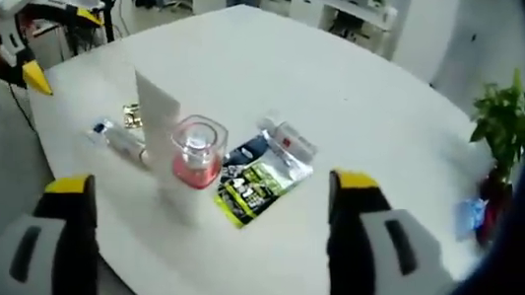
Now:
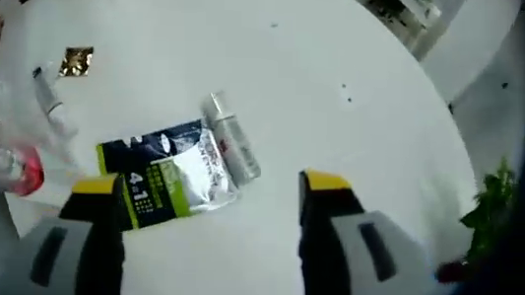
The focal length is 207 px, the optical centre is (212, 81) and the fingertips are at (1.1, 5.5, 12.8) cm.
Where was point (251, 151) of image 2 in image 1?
[305, 138]
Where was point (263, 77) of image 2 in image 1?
[286, 98]
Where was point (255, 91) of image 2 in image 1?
[286, 108]
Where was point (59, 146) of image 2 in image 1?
[155, 181]
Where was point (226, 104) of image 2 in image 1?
[276, 116]
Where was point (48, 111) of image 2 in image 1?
[139, 153]
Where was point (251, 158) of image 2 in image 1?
[307, 142]
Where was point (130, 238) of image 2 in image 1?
[252, 229]
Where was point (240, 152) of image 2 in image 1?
[299, 141]
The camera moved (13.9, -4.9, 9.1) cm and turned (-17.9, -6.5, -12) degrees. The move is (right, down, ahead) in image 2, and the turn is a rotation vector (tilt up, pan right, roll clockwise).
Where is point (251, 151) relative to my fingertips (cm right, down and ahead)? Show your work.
Match in image 1: (305, 138)
Lens distortion: too large to triangulate
Estimated depth ≈ 23.3 cm
Right of the camera ≈ 4.7 cm
Down from the camera ≈ 8.3 cm
From the fingertips = (right, down, depth) − fingertips = (4.7, 8.3, 23.3) − (1.1, 5.5, 12.8) = (3.6, 2.8, 10.5) cm
If I closed now, would that point be between the fingertips? no
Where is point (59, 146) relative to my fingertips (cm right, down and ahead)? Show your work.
Match in image 1: (155, 181)
Lens distortion: too large to triangulate
Estimated depth ≈ 21.6 cm
Right of the camera ≈ -20.8 cm
Down from the camera ≈ 8.8 cm
From the fingertips = (right, down, depth) − fingertips = (-20.8, 8.8, 21.6) − (1.1, 5.5, 12.8) = (-21.9, 3.3, 8.8) cm
If I closed now, would that point be between the fingertips? no
